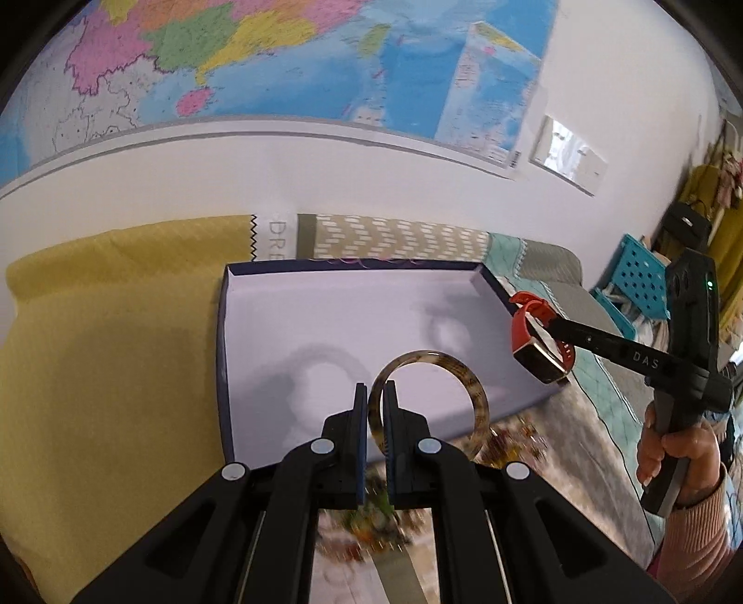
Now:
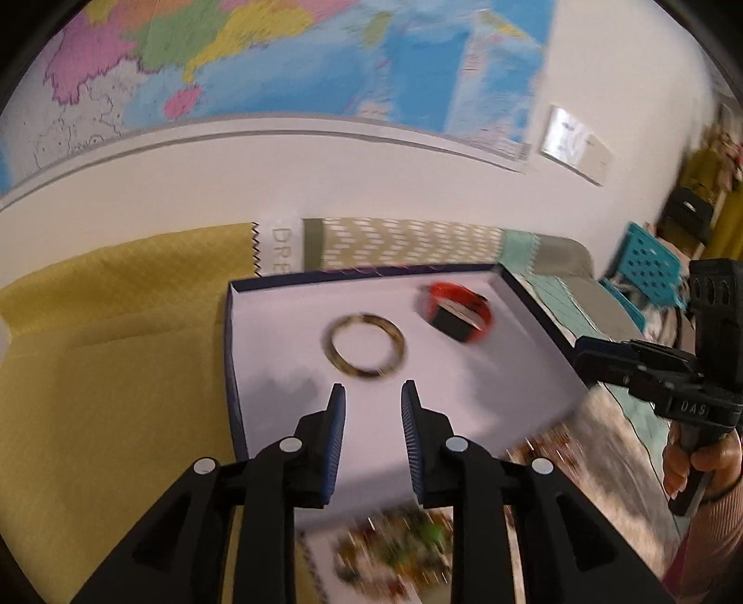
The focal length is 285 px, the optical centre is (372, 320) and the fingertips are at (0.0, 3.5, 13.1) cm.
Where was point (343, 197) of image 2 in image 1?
[336, 195]
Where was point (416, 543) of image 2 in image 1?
[375, 510]
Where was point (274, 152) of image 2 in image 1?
[275, 151]
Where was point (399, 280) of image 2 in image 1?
[383, 274]
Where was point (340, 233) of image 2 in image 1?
[331, 229]
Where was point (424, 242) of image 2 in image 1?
[411, 241]
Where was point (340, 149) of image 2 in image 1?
[335, 151]
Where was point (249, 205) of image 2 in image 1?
[248, 198]
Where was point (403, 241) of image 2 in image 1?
[391, 239]
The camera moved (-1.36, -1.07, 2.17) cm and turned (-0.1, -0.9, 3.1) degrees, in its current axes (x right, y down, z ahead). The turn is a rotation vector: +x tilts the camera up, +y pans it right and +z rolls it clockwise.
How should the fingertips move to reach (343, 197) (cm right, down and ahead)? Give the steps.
Match in image 1: (336, 195)
Lens distortion: small
Without the rotation = (336, 195) rotated by (0.1, 0.9, -3.1) degrees = (334, 197)
Shift in x = 334 - 343 = -9 px, too small to triangulate
Depth ≈ 29.2 cm
Right of the camera ≈ -3.1 cm
Down from the camera ≈ -13.6 cm
From the fingertips = (right, down, depth) - fingertips = (-3.1, -13.6, 29.2) - (0.0, 3.5, 13.1) = (-3.1, -17.1, 16.1) cm
Between the fingers? no
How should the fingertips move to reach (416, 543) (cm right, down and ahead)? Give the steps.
Match in image 1: (375, 510)
Lens distortion: too large to triangulate
Depth ≈ 12.8 cm
Right of the camera ≈ 2.6 cm
Down from the camera ≈ 13.0 cm
From the fingertips = (right, down, depth) - fingertips = (2.6, 13.0, 12.8) - (0.0, 3.5, 13.1) = (2.6, 9.5, -0.3) cm
Between the fingers? no
